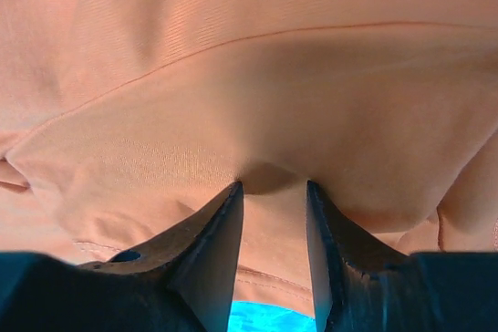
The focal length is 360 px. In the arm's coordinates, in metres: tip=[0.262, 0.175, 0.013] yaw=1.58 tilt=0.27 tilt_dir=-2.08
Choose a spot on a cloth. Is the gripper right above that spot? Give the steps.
Cloth: at (387, 66)
Going straight down, the gripper lands at: (273, 190)
Error right in the picture ≈ 0.036 m
Error up in the picture ≈ 0.061 m
Picture right, in the arm's axes = (cos(yaw), sin(yaw)) = (cos(1.58), sin(1.58)) = (-0.009, 1.000)
Picture up, in the arm's axes = (-sin(yaw), cos(yaw)) = (-1.000, -0.009)
Move = error right · picture right + error up · picture up = 0.036 · (-0.009, 1.000) + 0.061 · (-1.000, -0.009) = (-0.061, 0.035) m
Target = tip + move = (0.262, 0.175) + (-0.061, 0.035) = (0.201, 0.210) m
Length of the move = √((-0.061)² + 0.035²) = 0.070 m
Lined up (within 0.02 m)? 0.070 ≥ 0.02, so no
